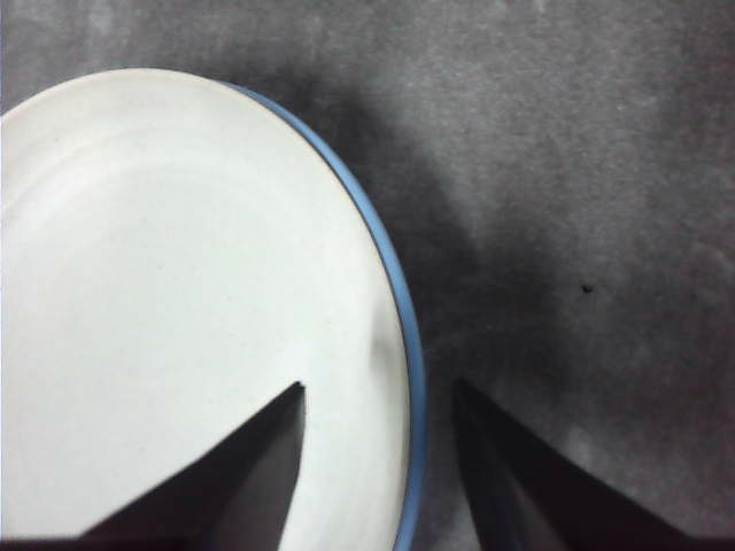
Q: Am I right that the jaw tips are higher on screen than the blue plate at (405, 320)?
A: no
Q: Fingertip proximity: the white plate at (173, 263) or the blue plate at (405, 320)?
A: blue plate
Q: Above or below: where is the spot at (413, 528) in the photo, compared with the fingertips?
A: below
